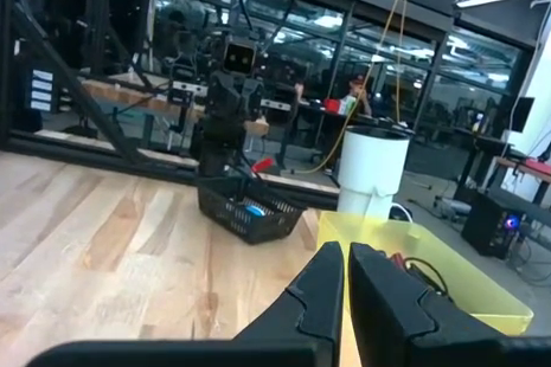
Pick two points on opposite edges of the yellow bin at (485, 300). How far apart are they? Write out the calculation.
Real size: about 28.0 cm
Edge pixels: (320, 219), (530, 309)
Size in pixels = sqrt((530 - 320)^2 + (309 - 219)^2) = 228 px
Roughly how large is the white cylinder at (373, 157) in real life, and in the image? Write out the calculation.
Real size: about 15.0 cm
Edge pixels: (364, 214), (378, 127)
Size in pixels = sqrt((378 - 364)^2 + (214 - 127)^2) = 88 px
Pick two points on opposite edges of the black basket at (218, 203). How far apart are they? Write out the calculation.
Real size: about 16.9 cm
Edge pixels: (200, 180), (290, 234)
Size in pixels = sqrt((290 - 200)^2 + (234 - 180)^2) = 105 px
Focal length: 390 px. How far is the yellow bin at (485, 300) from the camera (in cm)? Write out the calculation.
Depth = focal length * real size / size in pixels = 390 * 28.0 / 228 = 47.9 cm
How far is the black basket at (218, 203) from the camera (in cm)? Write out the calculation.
Depth = focal length * real size / size in pixels = 390 * 16.9 / 105 = 62.8 cm
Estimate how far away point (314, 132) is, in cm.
432.1
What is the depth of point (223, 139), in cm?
71.2
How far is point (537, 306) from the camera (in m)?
2.58
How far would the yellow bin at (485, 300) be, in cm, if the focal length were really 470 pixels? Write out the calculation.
Depth = focal length * real size / size in pixels = 470 * 28.0 / 228 = 57.7 cm
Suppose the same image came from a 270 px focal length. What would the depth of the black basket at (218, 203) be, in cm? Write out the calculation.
Depth = focal length * real size / size in pixels = 270 * 16.9 / 105 = 43.5 cm
